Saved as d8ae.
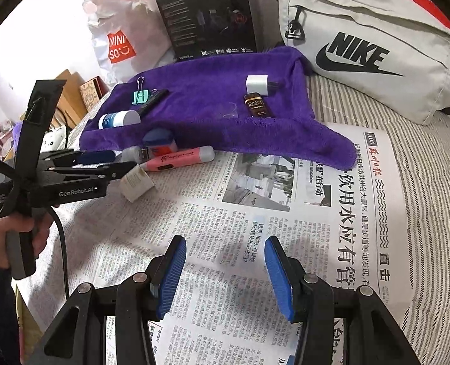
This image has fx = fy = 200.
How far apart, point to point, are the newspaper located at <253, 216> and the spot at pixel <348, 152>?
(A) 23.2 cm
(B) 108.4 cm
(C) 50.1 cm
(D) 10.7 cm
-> D
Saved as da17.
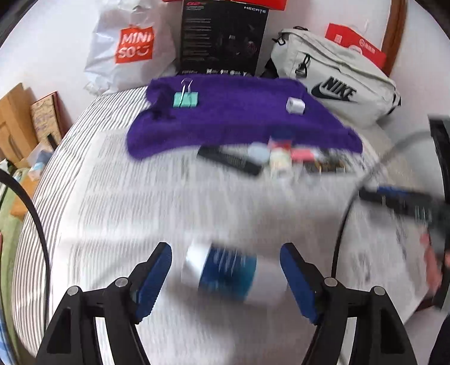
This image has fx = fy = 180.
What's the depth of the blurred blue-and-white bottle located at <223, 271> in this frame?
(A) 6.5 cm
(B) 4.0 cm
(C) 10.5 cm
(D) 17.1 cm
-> C
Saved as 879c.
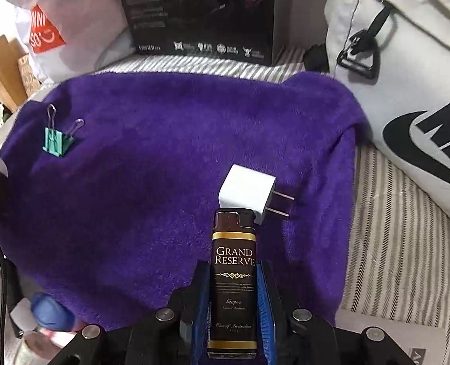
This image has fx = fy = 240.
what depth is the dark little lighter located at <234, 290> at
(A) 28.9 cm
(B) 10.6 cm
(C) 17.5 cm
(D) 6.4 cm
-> B
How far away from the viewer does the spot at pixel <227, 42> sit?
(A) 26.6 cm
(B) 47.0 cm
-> A
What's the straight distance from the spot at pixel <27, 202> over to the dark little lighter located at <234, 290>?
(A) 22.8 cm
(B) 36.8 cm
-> A
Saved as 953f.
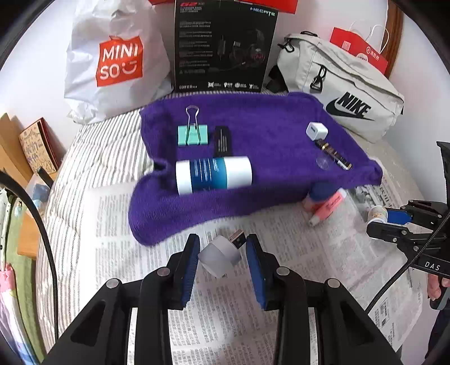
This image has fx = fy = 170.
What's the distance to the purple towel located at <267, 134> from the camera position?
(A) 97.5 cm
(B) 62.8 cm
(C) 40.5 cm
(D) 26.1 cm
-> D
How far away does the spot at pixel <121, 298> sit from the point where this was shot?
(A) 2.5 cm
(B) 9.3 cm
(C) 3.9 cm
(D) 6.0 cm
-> D
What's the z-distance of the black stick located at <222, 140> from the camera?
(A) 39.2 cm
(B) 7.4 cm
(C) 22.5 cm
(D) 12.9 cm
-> C
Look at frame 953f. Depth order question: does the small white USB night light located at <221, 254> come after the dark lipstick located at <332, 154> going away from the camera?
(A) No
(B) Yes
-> A
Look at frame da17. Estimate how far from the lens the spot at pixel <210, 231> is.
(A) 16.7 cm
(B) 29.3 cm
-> A
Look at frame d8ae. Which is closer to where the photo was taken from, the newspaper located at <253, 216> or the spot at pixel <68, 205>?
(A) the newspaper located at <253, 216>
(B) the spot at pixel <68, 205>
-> A
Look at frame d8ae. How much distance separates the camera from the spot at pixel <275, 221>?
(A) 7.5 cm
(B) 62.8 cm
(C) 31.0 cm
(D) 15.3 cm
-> D
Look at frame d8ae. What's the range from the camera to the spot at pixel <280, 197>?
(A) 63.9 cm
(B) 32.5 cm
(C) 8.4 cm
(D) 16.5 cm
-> D
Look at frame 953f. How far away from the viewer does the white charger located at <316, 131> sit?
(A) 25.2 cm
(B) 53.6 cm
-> A
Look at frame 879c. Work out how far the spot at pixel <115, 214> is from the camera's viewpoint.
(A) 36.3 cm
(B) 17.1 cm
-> B
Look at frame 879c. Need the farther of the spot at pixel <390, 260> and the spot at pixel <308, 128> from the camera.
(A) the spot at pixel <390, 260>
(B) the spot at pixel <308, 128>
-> B
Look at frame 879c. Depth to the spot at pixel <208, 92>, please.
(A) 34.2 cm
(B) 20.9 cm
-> B
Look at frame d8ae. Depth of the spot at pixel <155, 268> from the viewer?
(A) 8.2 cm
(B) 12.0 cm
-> A
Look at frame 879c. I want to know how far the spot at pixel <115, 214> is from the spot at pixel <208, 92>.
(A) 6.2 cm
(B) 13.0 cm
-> B
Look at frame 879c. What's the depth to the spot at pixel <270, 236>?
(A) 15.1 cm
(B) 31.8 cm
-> A
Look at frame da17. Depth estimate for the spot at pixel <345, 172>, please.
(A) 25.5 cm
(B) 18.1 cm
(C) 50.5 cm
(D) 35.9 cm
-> A
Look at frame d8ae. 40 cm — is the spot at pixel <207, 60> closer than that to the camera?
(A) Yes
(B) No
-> A
